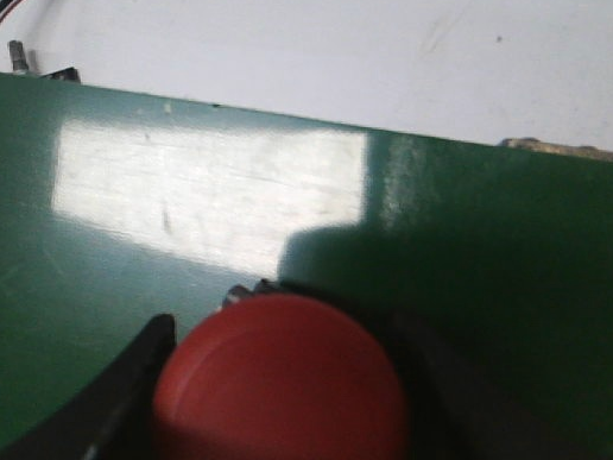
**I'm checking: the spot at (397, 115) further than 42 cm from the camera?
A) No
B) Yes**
A)

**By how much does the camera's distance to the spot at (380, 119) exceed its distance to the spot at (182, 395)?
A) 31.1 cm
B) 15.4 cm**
B)

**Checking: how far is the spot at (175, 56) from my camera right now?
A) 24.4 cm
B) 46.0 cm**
A)

